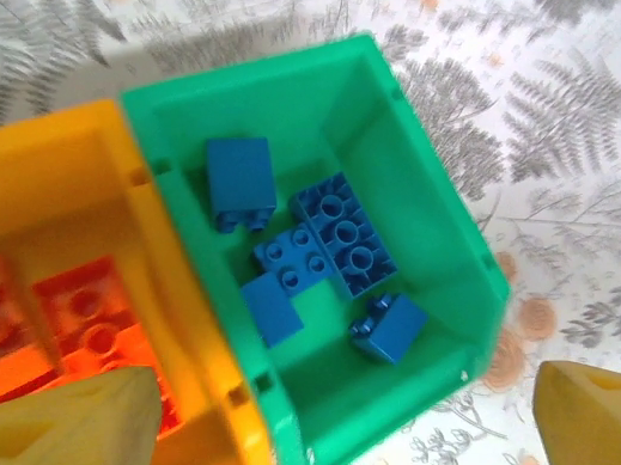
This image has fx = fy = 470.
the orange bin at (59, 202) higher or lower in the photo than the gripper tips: Higher
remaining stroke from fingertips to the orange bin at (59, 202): 12.7 centimetres
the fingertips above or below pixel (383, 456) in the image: Above
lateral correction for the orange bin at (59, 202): Left
